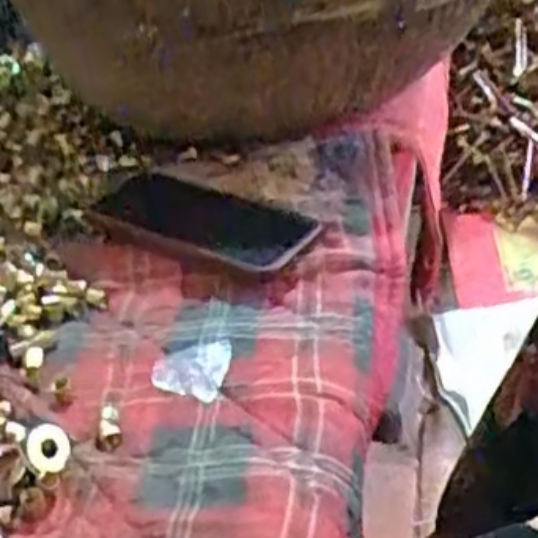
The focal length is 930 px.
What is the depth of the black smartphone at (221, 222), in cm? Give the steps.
Edge pixels: (104, 193), (303, 251)
Actual span parallel to the image plane ≈ 14.4 cm
Span in the image = √((303 − 104)² + (251 − 193)²) = 207 px
Depth = focal length × actual span ÷ span in the image = 930 × 14.4 ÷ 207 = 64.7 cm
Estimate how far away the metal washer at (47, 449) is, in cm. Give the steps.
Edge pixels: (45, 423), (45, 476)
Actual span parallel to the image plane ≈ 2.7 cm
Span in the image = 476 − 423 = 53 px
Depth = focal length × actual span ÷ span in the image = 930 × 2.7 ÷ 53 = 47.4 cm
